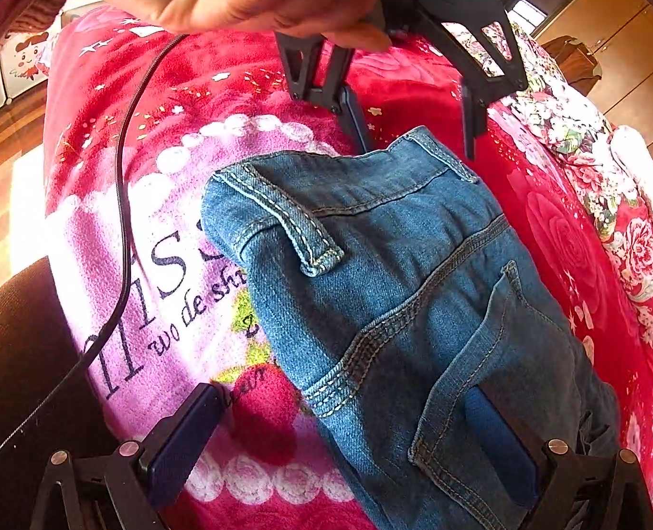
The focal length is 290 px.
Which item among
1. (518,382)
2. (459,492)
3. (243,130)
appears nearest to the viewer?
(459,492)

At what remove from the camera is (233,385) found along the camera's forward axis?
100mm

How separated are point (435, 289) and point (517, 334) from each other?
0.196 feet

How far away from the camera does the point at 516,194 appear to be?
28.1 cm

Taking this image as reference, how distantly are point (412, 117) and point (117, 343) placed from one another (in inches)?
11.46

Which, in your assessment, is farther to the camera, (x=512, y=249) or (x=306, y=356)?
(x=512, y=249)

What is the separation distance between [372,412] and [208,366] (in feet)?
0.206

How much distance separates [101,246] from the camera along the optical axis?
11.0 centimetres

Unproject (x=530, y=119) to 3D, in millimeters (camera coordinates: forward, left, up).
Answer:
(470, -433, 336)

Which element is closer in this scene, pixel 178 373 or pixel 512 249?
pixel 178 373

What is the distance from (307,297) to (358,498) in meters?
0.082

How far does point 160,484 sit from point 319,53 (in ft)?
0.740

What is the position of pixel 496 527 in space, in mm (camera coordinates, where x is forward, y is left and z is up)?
(77, -78, -119)

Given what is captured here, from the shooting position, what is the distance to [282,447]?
9.5cm

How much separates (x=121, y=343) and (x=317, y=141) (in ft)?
0.522

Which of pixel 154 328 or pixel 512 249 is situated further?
pixel 512 249

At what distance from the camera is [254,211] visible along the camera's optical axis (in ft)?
0.324

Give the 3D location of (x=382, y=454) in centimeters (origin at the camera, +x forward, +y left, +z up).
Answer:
(8.4, -1.9, -6.4)

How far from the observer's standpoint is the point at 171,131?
0.143 meters

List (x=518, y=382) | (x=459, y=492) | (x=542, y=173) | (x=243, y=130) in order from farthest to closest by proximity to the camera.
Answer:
(x=542, y=173) > (x=243, y=130) > (x=518, y=382) > (x=459, y=492)

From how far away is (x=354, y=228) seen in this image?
0.384ft

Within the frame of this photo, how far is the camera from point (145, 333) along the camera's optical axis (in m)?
0.102

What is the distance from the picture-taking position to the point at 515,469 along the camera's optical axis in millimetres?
56
